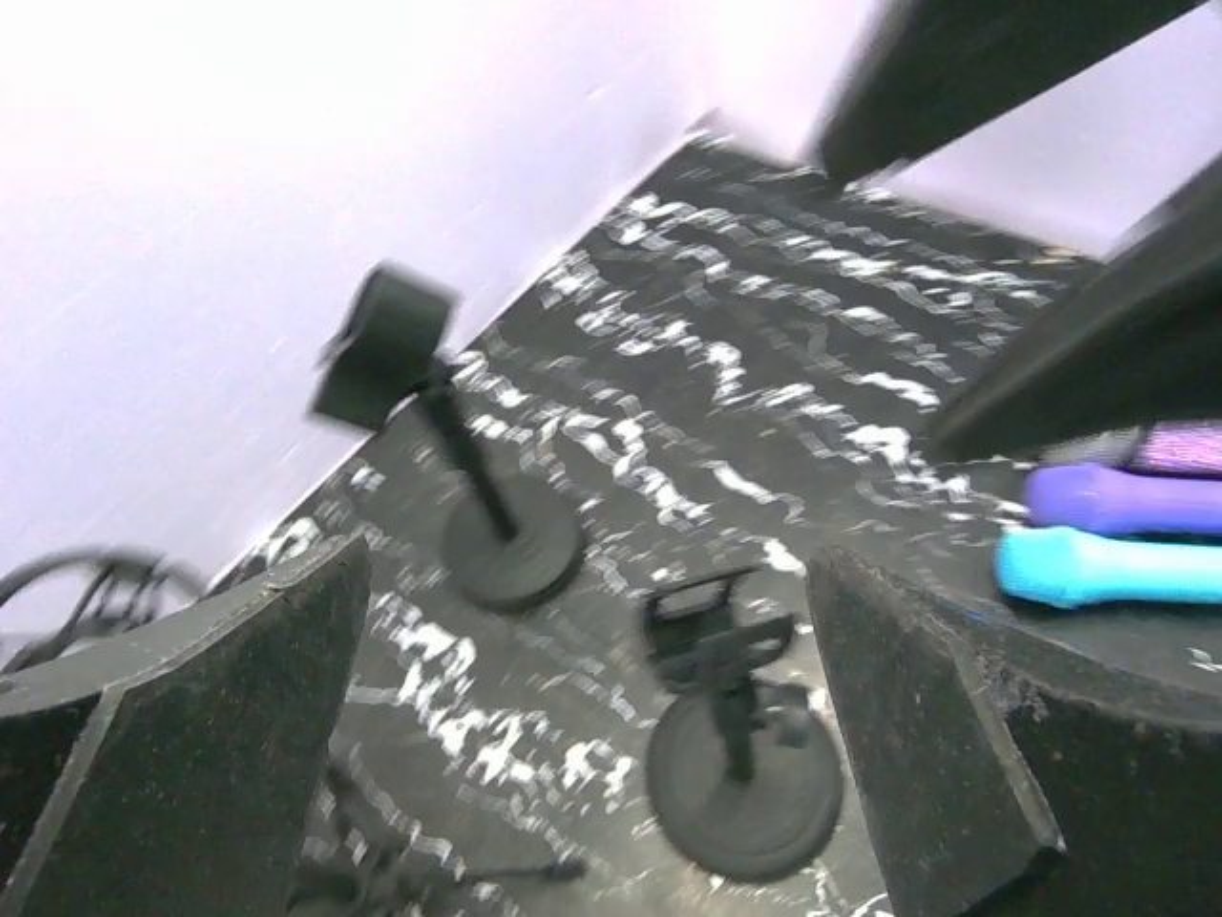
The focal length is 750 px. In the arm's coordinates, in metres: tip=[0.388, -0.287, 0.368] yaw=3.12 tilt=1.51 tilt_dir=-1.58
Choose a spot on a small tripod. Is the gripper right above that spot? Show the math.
Small tripod: at (745, 782)
Going straight down, the gripper lands at: (688, 851)
Offset right in the picture ≈ 0.036 m
Offset up in the picture ≈ 0.036 m
Picture right, in the arm's axes = (cos(yaw), sin(yaw)) = (cos(3.12), sin(3.12)) = (-1.000, 0.022)
Picture up, in the arm's axes = (-sin(yaw), cos(yaw)) = (-0.022, -1.000)
Move = offset right · picture right + offset up · picture up = 0.036 · (-1.000, 0.022) + 0.036 · (-0.022, -1.000) = (-0.037, -0.035) m
New position = tip + move = (0.388, -0.287) + (-0.037, -0.035) = (0.351, -0.322) m
Distance to move = √((-0.037)² + (-0.035)²) = 0.051 m
Lined up (within 0.02 m)? 0.051 ≥ 0.02, so no
